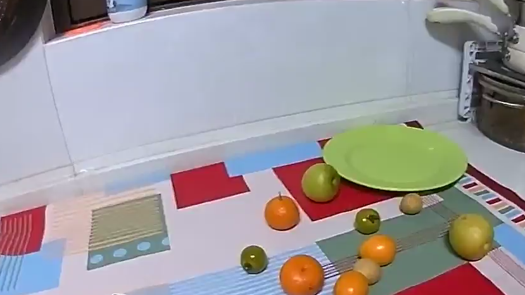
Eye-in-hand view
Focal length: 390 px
(1) Before the grasp: does the green apple seen at (322, 182) fit within a 3 cm grip aperture?
Solution: No.
(2) What's the distance from my viewpoint to the steel pot seen at (515, 116)? Round it.
Solution: 59 cm.
(3) Which of the small green fruit seen at (251, 259) and the green apple seen at (322, 182) is the camera farther from?
Solution: The green apple.
